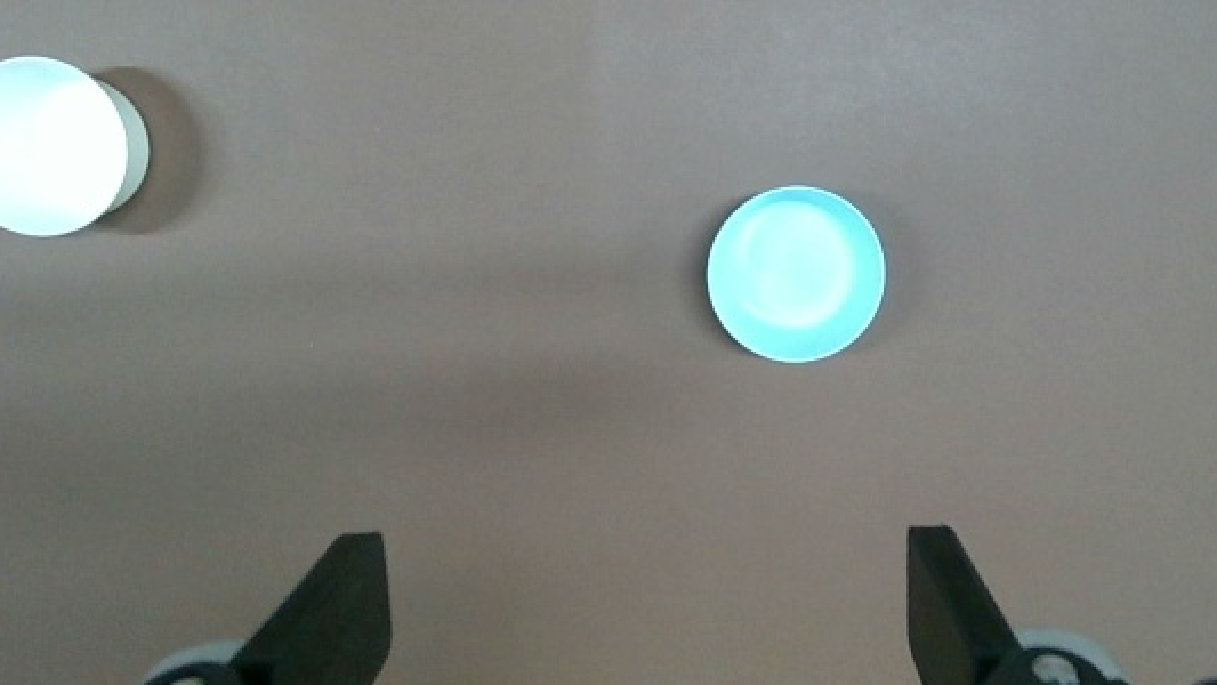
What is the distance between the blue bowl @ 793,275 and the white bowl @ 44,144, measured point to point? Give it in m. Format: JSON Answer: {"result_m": 0.532}
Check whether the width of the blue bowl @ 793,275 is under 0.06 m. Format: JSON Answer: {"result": false}
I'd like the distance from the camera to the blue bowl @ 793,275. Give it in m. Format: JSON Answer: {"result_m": 0.635}
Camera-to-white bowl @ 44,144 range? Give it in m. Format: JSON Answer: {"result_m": 0.609}
